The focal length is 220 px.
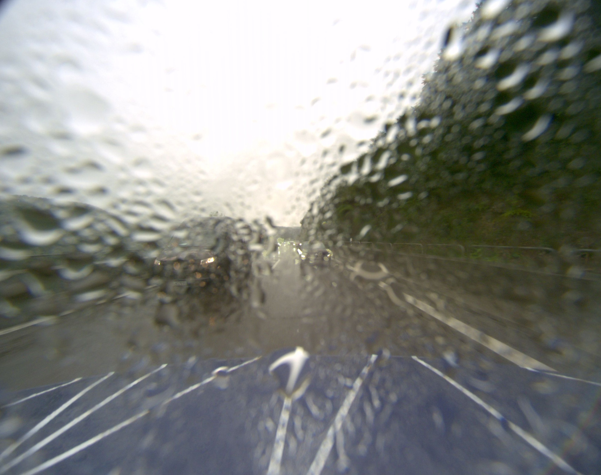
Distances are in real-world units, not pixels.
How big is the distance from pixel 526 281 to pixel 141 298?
941 cm

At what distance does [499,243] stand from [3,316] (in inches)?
1067

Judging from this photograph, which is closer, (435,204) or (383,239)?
(435,204)

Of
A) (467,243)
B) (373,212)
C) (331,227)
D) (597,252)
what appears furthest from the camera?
(331,227)

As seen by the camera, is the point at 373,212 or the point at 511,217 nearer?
the point at 511,217

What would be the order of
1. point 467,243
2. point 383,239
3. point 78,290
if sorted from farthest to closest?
point 383,239
point 467,243
point 78,290

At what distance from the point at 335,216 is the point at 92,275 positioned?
4793 cm

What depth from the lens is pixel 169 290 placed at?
6379mm

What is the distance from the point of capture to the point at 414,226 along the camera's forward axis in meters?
27.4

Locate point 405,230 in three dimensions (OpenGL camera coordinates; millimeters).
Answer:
(13328, 840, -28523)

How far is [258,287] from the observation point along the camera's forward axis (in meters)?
7.94

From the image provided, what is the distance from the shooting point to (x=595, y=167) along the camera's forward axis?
16.0m

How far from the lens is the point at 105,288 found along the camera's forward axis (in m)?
7.61

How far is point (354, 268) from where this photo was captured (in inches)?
467

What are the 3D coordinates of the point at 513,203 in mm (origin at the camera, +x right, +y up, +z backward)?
(16932, 2717, -17958)

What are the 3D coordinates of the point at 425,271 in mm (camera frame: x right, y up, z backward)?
(4001, -1078, -7154)

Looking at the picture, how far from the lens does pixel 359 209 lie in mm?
39583

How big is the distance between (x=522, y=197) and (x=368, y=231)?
17.5m

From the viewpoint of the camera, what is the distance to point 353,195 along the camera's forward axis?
43.2m

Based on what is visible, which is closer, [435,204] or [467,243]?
[467,243]

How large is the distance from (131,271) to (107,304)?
3011 millimetres

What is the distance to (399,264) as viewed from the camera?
8998 millimetres

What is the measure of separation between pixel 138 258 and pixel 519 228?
2618cm
